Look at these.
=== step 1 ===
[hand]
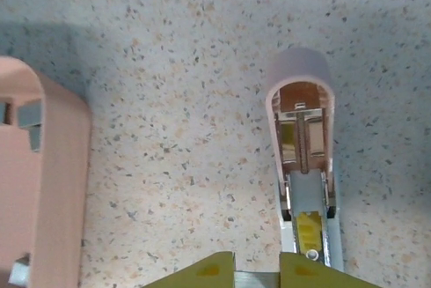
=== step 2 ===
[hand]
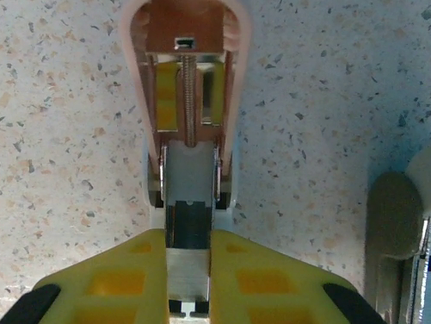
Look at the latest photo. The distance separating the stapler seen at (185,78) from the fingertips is 5 cm.
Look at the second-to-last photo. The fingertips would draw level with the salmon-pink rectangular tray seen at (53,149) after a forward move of 6 cm.
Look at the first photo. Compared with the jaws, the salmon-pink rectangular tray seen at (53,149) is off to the left.
